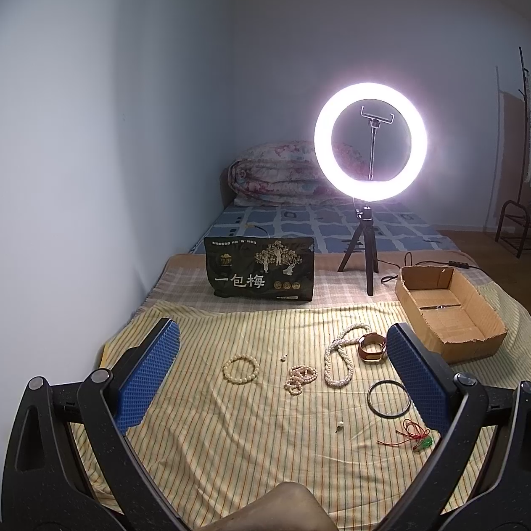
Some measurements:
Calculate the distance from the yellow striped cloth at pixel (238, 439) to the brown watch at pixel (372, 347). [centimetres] Estimated: 28.1 cm.
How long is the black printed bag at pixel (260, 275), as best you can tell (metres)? That's around 0.235 m.
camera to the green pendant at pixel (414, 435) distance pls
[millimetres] 253 mm, roughly.
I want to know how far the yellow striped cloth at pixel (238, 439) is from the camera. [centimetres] Roughly 27.6 cm from the viewpoint.
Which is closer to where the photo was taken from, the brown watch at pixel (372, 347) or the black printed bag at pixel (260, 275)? The brown watch.
